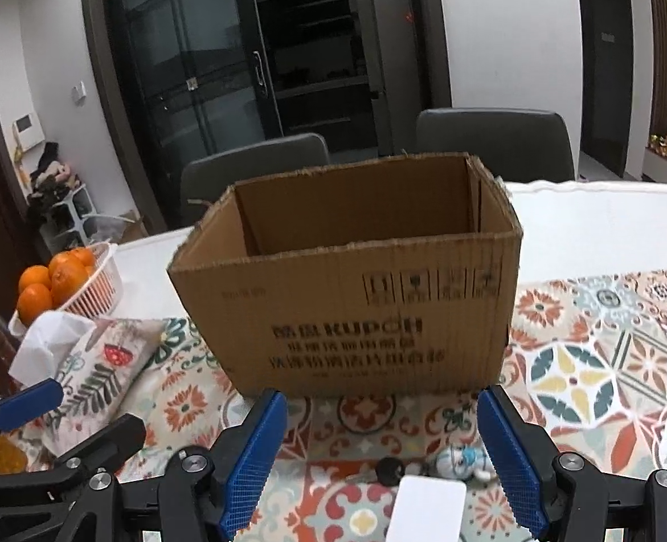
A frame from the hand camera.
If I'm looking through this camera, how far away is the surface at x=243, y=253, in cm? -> 34.2 centimetres.
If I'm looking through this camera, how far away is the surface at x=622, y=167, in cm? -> 209.2 centimetres.
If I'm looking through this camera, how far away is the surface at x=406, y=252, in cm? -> 18.6 centimetres.
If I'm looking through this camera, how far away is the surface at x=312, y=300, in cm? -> 21.6 centimetres.
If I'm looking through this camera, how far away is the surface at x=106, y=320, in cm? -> 36.5 centimetres.
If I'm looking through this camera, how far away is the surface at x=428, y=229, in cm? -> 33.3 centimetres.
